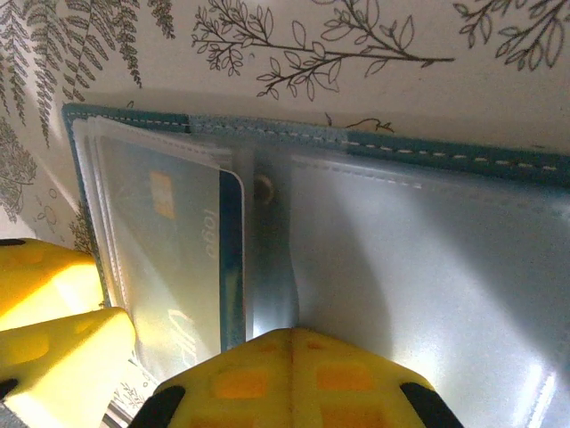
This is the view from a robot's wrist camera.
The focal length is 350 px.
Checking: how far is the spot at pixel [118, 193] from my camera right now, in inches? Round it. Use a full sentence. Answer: The distance from the camera to the spot at pixel [118, 193] is 4in.
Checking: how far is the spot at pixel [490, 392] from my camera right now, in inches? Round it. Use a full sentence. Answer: The distance from the camera to the spot at pixel [490, 392] is 3in.
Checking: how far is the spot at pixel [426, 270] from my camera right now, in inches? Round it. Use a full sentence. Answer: The distance from the camera to the spot at pixel [426, 270] is 3in.
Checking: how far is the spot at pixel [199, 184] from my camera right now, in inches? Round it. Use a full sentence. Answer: The distance from the camera to the spot at pixel [199, 184] is 3in.
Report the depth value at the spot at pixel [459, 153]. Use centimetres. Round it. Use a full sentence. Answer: The spot at pixel [459, 153] appears at a camera distance of 6cm.
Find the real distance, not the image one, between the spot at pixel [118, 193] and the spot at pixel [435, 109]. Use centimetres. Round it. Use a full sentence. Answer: The 3D distance between the spot at pixel [118, 193] and the spot at pixel [435, 109] comes to 8cm.
